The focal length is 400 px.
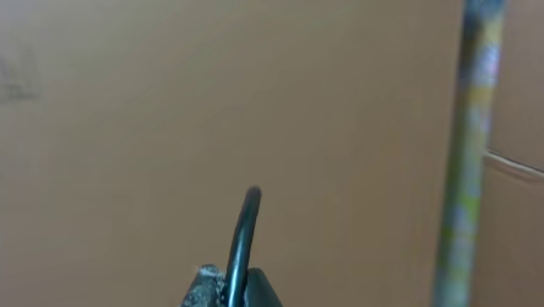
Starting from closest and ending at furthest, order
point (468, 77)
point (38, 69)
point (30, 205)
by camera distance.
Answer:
point (38, 69) → point (30, 205) → point (468, 77)

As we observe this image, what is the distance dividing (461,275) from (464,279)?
14 millimetres

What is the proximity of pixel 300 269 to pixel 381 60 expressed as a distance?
30.4 centimetres

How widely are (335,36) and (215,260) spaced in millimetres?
321

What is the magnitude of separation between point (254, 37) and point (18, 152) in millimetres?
284

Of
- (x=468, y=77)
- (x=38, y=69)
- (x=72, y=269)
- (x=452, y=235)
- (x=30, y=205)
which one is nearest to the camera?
(x=38, y=69)

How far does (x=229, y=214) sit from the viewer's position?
0.51 m

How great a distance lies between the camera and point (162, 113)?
439 millimetres

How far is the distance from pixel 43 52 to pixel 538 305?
0.73 meters

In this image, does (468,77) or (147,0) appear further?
(468,77)

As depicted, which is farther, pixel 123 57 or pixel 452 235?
pixel 452 235

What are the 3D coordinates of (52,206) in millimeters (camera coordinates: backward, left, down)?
(-426, 245, 60)

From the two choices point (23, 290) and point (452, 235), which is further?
point (452, 235)

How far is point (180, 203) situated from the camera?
0.48 m

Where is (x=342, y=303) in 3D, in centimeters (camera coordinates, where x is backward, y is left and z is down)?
(-62.0, -10.5, 22.8)

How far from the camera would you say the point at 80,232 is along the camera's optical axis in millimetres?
446

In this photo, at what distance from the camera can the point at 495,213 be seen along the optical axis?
0.64m

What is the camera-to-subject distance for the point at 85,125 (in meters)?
0.41

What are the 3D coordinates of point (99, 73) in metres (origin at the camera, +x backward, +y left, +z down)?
(-0.403, 0.182, -0.085)

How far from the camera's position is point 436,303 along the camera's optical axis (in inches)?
27.83

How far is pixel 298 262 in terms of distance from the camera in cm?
56.7

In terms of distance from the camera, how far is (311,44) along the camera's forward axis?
476 millimetres

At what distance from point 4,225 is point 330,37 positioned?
428 millimetres
